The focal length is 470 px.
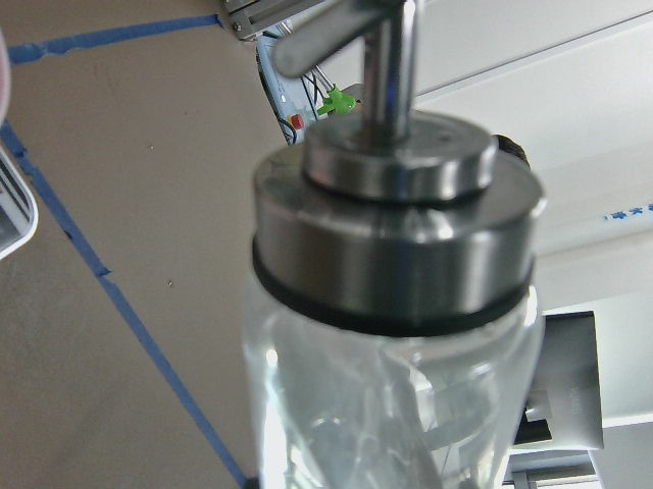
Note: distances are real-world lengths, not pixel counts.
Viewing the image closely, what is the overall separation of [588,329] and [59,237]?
0.826 metres

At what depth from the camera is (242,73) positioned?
566 mm

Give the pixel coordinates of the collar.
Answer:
(393, 254)

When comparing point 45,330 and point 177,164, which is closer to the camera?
point 45,330

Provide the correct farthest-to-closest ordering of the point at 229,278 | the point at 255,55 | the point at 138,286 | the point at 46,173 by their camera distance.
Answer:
the point at 255,55 → the point at 229,278 → the point at 138,286 → the point at 46,173

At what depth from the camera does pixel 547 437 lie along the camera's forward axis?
95.9cm

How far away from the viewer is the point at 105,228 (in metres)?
0.297

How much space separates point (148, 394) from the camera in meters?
0.295

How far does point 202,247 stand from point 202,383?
0.111 metres

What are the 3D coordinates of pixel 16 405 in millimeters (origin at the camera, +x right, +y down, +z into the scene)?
(-144, 76, 217)

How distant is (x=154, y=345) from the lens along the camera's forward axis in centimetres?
31.1

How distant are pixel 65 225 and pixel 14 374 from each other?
87 millimetres

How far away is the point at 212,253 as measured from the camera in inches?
15.91

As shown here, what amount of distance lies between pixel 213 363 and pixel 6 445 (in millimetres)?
166

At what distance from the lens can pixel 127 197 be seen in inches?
12.72

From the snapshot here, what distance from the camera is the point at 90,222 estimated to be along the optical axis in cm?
28.7

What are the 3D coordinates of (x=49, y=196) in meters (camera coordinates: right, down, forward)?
(-0.156, -0.026, 0.264)
